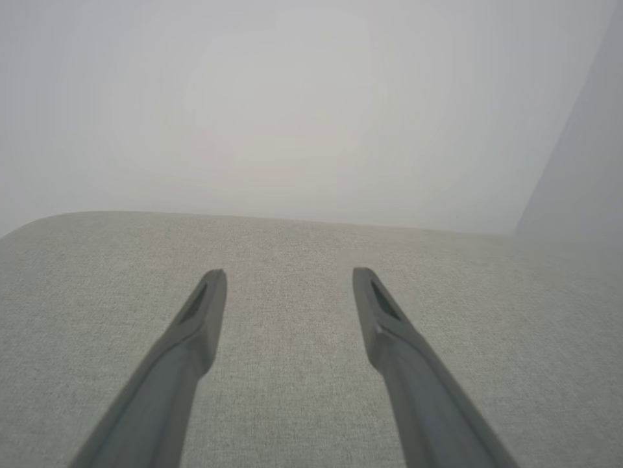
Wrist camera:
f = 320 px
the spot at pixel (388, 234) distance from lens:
0.475 metres
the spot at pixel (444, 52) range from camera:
0.607 metres
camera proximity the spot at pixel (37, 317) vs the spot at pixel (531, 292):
The spot at pixel (37, 317)
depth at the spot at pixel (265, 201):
0.698 metres
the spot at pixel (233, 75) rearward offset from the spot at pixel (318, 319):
0.290 metres
